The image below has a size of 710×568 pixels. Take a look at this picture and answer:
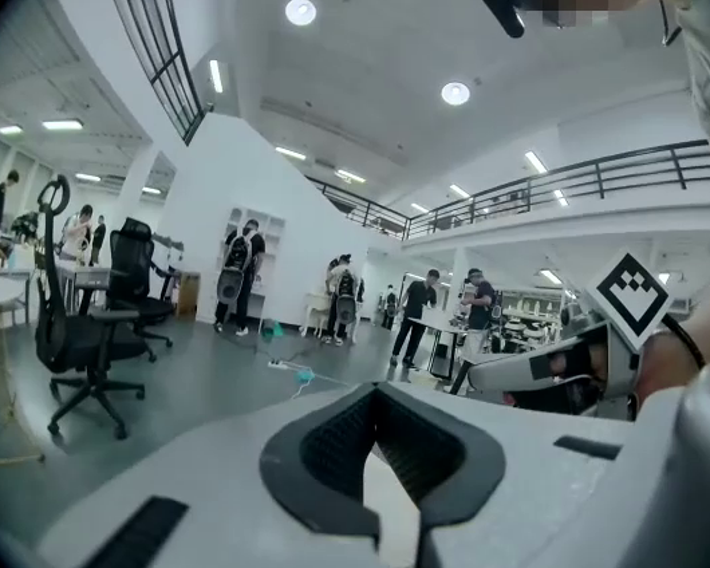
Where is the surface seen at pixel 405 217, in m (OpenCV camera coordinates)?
(1.585, -2.128, 6.138)

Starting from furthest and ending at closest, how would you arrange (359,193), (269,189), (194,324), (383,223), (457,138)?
(359,193)
(383,223)
(457,138)
(269,189)
(194,324)

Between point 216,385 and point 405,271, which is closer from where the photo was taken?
point 216,385

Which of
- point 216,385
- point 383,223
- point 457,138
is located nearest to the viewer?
point 216,385

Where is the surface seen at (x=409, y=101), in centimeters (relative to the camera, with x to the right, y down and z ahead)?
(127.7, -459.2, 390.7)

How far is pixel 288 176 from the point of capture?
3418 mm

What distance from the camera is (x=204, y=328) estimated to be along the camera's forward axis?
238.8cm

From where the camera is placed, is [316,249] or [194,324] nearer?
[194,324]

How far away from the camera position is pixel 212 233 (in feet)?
9.62

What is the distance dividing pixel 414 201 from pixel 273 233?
703.5 centimetres

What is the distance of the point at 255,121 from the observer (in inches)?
204.41

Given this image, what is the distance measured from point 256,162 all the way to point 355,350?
147.81 inches

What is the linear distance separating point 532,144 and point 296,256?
621.4 cm

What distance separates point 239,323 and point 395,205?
8.07m

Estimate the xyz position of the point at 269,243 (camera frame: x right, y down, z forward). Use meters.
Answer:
(-1.442, -0.688, 3.273)

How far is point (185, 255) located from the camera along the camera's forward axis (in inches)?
109.80

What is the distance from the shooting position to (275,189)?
331.9 centimetres

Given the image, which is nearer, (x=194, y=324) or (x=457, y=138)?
(x=194, y=324)

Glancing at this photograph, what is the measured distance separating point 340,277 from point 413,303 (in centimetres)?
123.0

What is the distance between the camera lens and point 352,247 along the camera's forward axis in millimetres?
4132

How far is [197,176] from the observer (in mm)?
2795

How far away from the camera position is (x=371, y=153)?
6356 mm

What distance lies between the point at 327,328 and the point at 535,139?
6.51 meters
